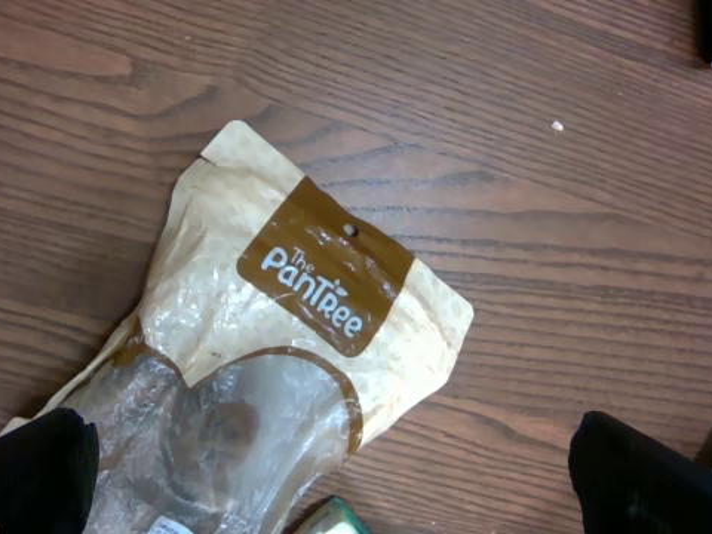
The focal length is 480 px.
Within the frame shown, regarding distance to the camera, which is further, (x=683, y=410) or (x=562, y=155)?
(x=683, y=410)

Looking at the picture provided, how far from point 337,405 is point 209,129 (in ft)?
0.47

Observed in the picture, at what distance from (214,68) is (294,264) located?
103mm

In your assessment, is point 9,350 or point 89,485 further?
point 9,350

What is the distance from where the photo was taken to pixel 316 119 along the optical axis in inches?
9.26

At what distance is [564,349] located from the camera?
10.69 inches

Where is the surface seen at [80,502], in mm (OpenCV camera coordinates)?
(-52, 45, 87)

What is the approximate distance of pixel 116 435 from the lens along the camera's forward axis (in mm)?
189

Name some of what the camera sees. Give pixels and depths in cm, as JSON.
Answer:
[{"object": "brown pouch", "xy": [301, 341], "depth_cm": 20.9}]

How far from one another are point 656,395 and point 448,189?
0.559 feet

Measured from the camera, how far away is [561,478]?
0.903 ft

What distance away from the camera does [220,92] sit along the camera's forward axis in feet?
0.74

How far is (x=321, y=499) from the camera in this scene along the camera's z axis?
0.24 m

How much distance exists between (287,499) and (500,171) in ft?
0.63

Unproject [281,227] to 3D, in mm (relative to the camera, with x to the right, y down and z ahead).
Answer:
(-33, -17, 210)

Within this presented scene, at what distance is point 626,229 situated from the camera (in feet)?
0.91

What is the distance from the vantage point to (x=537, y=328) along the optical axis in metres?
0.27

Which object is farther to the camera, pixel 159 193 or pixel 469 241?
pixel 469 241
